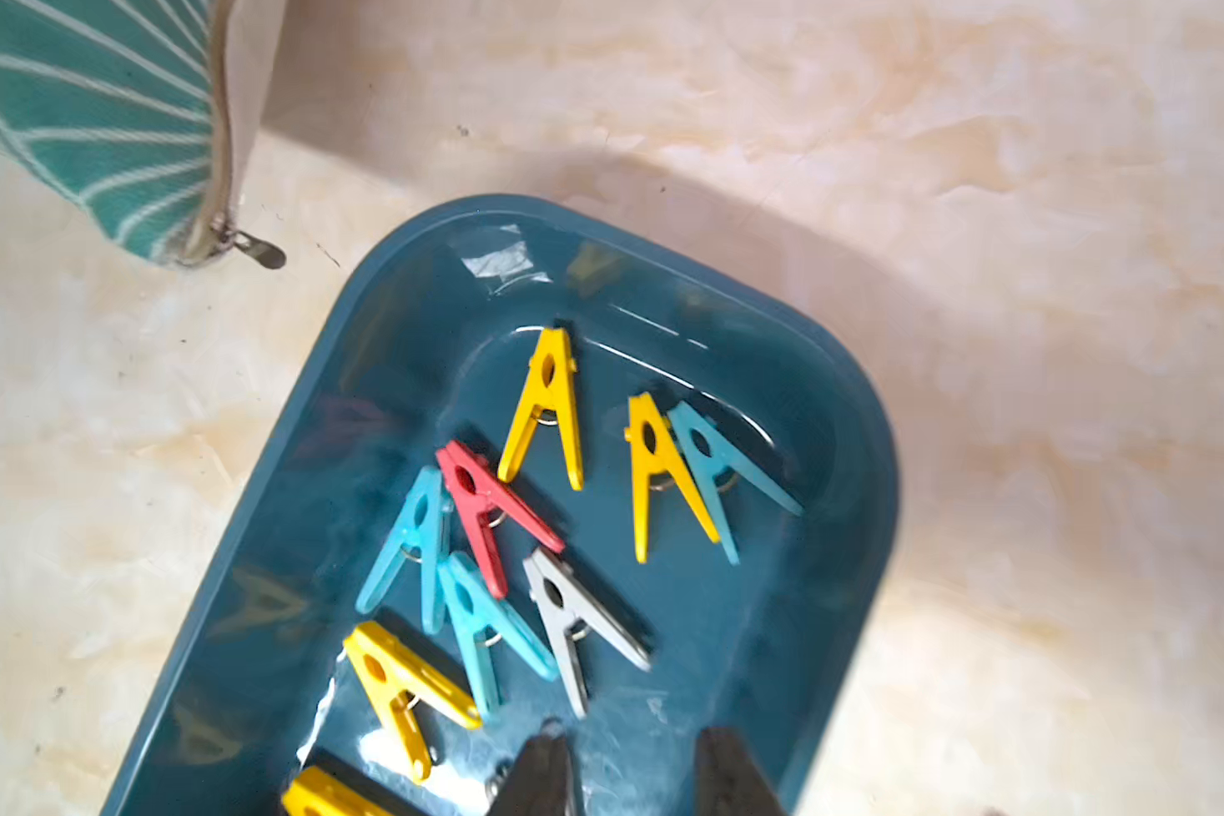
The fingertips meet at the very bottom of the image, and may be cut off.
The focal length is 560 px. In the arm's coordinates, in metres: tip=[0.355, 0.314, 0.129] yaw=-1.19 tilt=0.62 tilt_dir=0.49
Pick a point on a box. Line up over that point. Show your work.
Box: pixel (848, 501)
Where the gripper would land: (658, 659)
Offset right in the image ≈ 0.059 m
Offset up in the image ≈ 0.052 m
Image right, in the arm's axes = (cos(yaw), sin(yaw)) = (cos(-1.19), sin(-1.19)) = (0.372, -0.928)
Image up, in the arm's axes = (-sin(yaw), cos(yaw)) = (0.928, 0.372)
Move = offset right · image right + offset up · image up = 0.059 · (0.372, -0.928) + 0.052 · (0.928, 0.372) = (0.070, -0.035) m
New position = tip + move = (0.355, 0.314) + (0.070, -0.035) = (0.425, 0.279) m
Distance to move = √(0.070² + (-0.035)²) = 0.078 m
Lined up already (within 0.02 m)? 0.078 ≥ 0.02, so no
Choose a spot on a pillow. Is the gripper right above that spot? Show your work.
Pillow: pixel (79, 93)
Where the gripper would land: (658, 659)
Offset right in the image ≈ -0.130 m
Offset up in the image ≈ 0.132 m
Image right, in the arm's axes = (cos(yaw), sin(yaw)) = (cos(-1.19), sin(-1.19)) = (0.372, -0.928)
Image up, in the arm's axes = (-sin(yaw), cos(yaw)) = (0.928, 0.372)
Move = offset right · image right + offset up · image up = -0.130 · (0.372, -0.928) + 0.132 · (0.928, 0.372) = (0.074, 0.170) m
New position = tip + move = (0.355, 0.314) + (0.074, 0.170) = (0.429, 0.484) m
Distance to move = √(0.074² + 0.170²) = 0.185 m
Lined up (within 0.02 m)? 0.185 ≥ 0.02, so no
